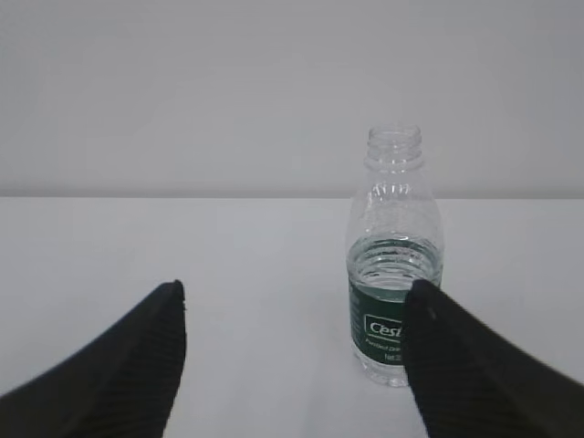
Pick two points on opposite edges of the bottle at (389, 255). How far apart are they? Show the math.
Physical size ≈ 6.0 cm
Edge pixels: (347, 255), (443, 255)
Size in pixels = 443 - 347 = 96 px
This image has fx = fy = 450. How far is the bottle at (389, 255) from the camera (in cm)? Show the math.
Depth = focal length × physical size / size in pixels = 450 × 6.0 / 96 = 28.1 cm
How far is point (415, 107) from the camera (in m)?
0.491
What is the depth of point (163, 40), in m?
0.495
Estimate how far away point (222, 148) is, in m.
0.558
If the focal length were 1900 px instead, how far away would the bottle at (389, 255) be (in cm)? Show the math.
Depth = focal length × physical size / size in pixels = 1900 × 6.0 / 96 = 118.8 cm
